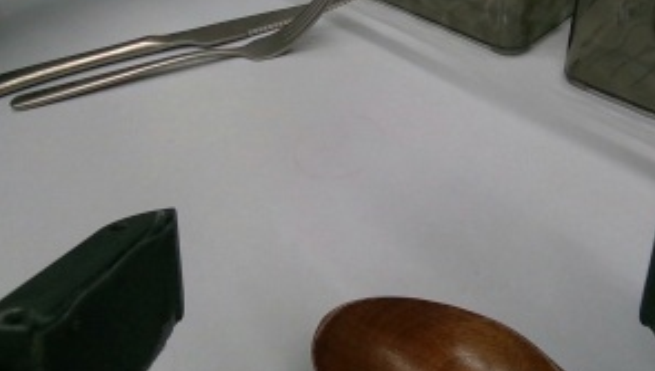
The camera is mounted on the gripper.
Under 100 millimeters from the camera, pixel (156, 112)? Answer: No
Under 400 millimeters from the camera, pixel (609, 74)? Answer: Yes
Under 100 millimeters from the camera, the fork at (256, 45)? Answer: No
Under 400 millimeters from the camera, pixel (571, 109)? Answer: Yes
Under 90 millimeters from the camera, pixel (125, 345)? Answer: Yes
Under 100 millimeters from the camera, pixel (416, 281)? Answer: No
